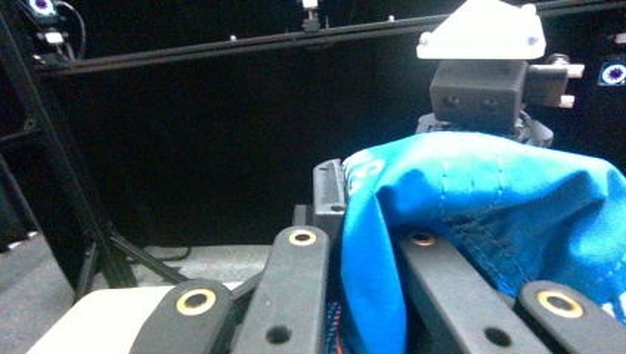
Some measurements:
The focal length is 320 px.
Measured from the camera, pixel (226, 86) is 1040 mm away.
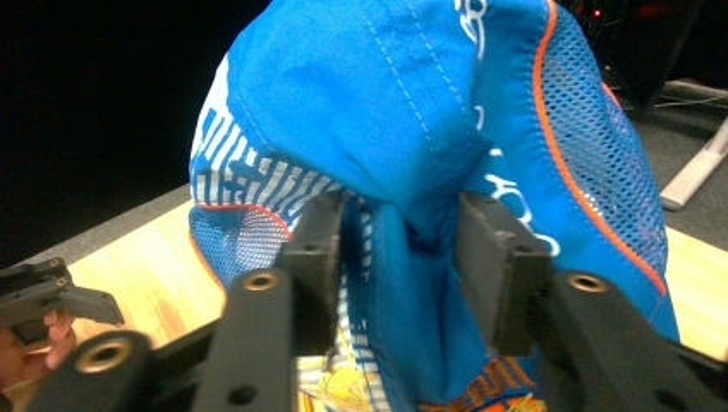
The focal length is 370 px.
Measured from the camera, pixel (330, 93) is 97 mm away.
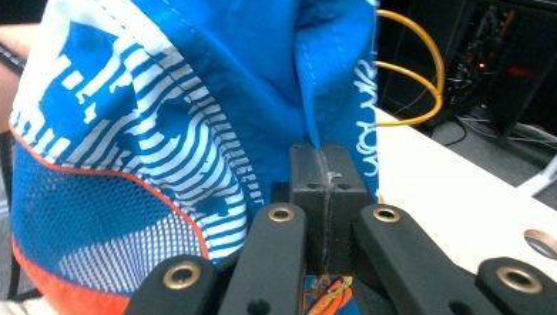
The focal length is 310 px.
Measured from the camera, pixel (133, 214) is 123 mm away.
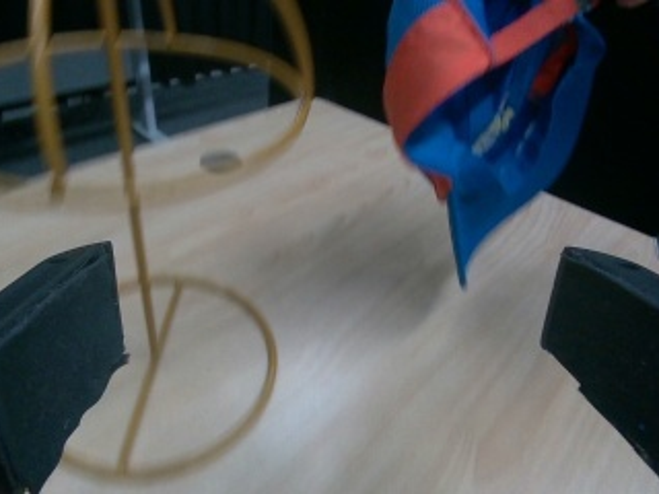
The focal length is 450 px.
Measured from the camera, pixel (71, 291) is 68 mm away.
